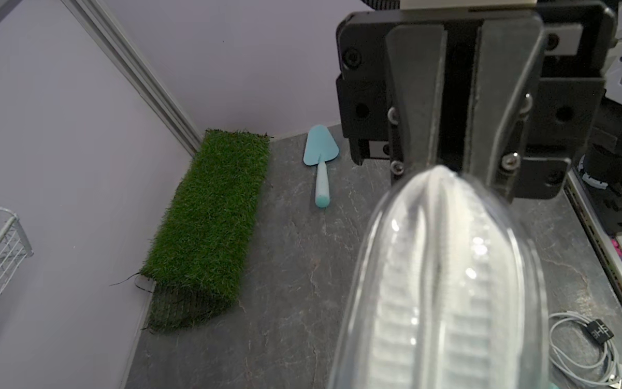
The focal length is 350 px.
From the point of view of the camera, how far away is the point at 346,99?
4.89 inches

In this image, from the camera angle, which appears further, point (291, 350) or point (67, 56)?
point (67, 56)

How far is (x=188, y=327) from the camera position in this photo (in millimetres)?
587

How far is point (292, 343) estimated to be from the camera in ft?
1.66

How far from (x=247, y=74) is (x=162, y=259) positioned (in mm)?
372

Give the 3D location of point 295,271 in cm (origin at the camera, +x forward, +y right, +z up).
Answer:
(57.5, -2.1, -11.8)

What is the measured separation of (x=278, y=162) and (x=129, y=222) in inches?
11.30

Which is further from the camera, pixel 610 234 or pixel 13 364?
pixel 13 364

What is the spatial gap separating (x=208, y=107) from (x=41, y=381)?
0.53 m

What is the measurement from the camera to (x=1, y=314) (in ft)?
1.56

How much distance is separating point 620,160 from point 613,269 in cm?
13.6

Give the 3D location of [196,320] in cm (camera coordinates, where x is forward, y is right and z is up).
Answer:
(58.0, -17.7, -18.9)

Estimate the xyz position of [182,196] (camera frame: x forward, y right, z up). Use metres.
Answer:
(0.711, -0.238, -0.005)

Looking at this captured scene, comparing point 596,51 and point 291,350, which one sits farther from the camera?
point 291,350

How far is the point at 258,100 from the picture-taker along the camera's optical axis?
78.4 cm

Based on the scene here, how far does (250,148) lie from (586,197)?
0.60 meters

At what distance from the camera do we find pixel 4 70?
1.798 feet

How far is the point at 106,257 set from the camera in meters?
0.61

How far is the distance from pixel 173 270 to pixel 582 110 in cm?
61.0

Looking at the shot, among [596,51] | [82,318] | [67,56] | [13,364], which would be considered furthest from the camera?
[67,56]

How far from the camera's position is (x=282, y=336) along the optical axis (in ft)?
1.69

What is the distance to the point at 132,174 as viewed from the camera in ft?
2.33

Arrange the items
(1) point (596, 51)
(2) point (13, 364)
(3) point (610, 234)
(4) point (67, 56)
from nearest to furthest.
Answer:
1. (1) point (596, 51)
2. (3) point (610, 234)
3. (2) point (13, 364)
4. (4) point (67, 56)
